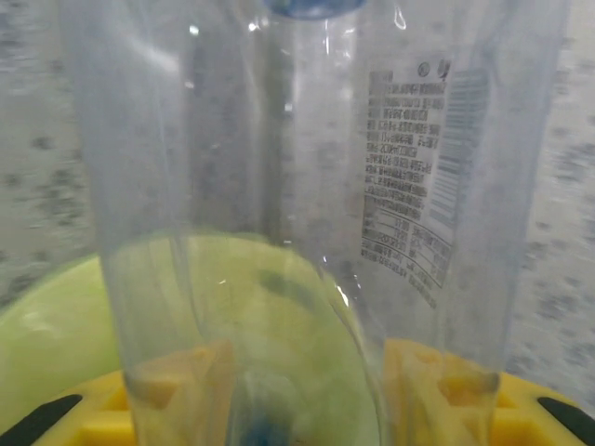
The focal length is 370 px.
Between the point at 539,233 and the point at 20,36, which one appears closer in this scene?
the point at 20,36

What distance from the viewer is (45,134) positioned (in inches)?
10.27

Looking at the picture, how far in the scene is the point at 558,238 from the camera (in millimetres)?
436

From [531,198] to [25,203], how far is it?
1.648ft

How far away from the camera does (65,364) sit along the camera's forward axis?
295 millimetres

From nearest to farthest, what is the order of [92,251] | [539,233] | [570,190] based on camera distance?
[92,251], [570,190], [539,233]

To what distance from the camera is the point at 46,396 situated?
285mm

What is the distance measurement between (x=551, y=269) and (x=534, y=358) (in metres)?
0.161

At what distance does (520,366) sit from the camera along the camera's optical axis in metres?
0.552

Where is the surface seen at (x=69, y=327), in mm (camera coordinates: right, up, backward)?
(-188, -84, -291)

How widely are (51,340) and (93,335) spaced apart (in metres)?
0.036

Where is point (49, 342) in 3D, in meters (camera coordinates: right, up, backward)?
(-0.194, -0.092, -0.278)

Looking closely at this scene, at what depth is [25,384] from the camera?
265 millimetres

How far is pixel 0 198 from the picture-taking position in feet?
0.809

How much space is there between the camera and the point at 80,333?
11.82 inches

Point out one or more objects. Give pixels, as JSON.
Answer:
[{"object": "clear bottle", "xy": [307, 186]}]

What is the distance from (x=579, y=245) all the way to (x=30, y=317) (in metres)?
0.556

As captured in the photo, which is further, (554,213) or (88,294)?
(554,213)
